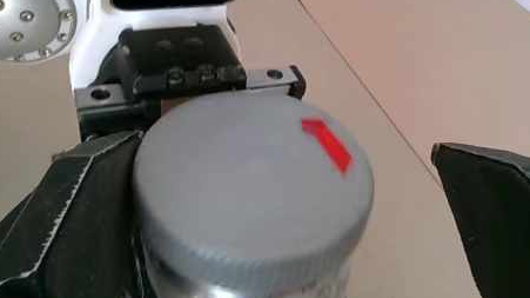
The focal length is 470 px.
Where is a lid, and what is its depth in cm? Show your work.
Location: (254, 179)
Opposite edges: (135, 191), (373, 191)
Apparent size = 373 - 135 = 238 px
Actual size ≈ 4.6 cm
Depth = focal length × actual size / apparent size = 470 × 4.6 / 238 = 9.1 cm
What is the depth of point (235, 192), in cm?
8.6
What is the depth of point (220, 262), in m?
0.08
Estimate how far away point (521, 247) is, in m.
0.07
